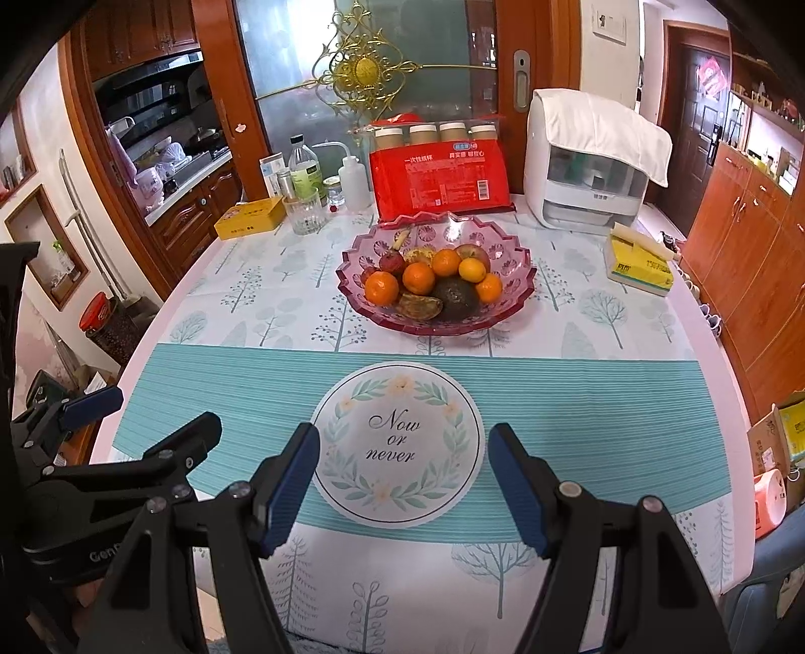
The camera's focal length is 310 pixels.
Suppose the yellow tissue pack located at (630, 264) gets towed away from the large orange located at (381, 287). Which side of the yellow tissue pack is at the back, left or right? Left
Would shifting the yellow tissue pack to the left, in the camera's view, reduce its clearance from the smaller orange located at (417, 277)? Yes
